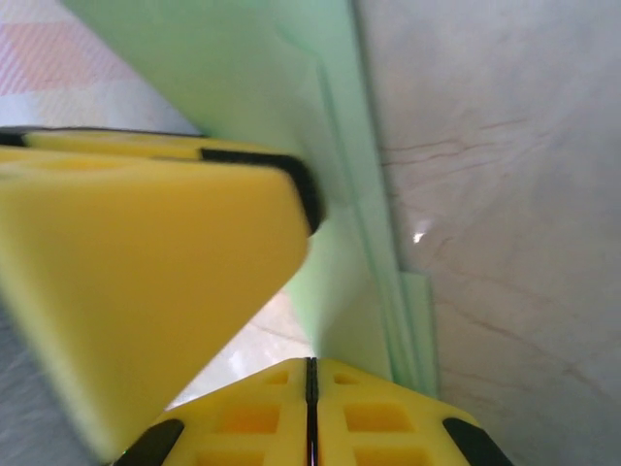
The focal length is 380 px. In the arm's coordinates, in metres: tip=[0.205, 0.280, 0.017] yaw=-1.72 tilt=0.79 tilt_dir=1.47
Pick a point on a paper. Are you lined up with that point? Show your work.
Paper: pixel (291, 87)
Spot straight below the gripper: (332, 361)
Offset right in the picture ≈ -0.012 m
Offset up in the picture ≈ 0.065 m
Picture right, in the arm's axes = (cos(yaw), sin(yaw)) = (cos(-1.72), sin(-1.72)) = (-0.149, -0.989)
Picture up, in the arm's axes = (-sin(yaw), cos(yaw)) = (0.989, -0.149)
Move = offset right · picture right + offset up · picture up = -0.012 · (-0.149, -0.989) + 0.065 · (0.989, -0.149) = (0.066, 0.002) m
Target = tip + move = (0.205, 0.280) + (0.066, 0.002) = (0.271, 0.282) m
Distance to move = √(0.066² + 0.002²) = 0.066 m
Lined up (within 0.02 m)? 0.066 ≥ 0.02, so no
